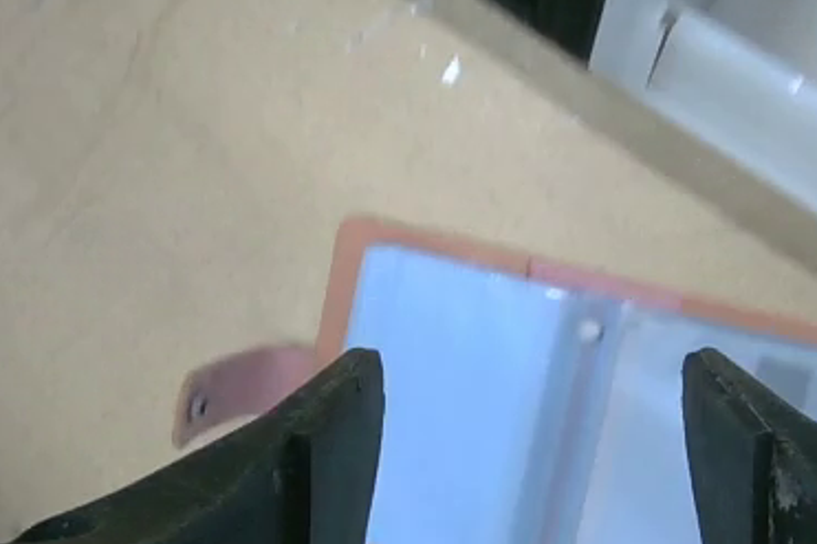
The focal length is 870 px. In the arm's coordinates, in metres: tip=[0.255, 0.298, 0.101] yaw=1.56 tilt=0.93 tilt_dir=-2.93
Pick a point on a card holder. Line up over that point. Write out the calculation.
Card holder: pixel (481, 496)
Going straight down, the gripper lands at: (624, 338)
Gap right in the image ≈ -0.040 m
Gap up in the image ≈ -0.043 m
Image right, in the arm's axes = (cos(yaw), sin(yaw)) = (cos(1.56), sin(1.56)) = (0.011, 1.000)
Image up, in the arm's axes = (-sin(yaw), cos(yaw)) = (-1.000, 0.011)
Move = gap right · image right + gap up · image up = -0.040 · (0.011, 1.000) + (-0.043) · (-1.000, 0.011) = (0.043, -0.040) m
New position = tip + move = (0.255, 0.298) + (0.043, -0.040) = (0.298, 0.258) m
Distance to move = √(0.043² + (-0.040)²) = 0.059 m
Lined up to begin with (within 0.02 m)? 0.059 ≥ 0.02, so no
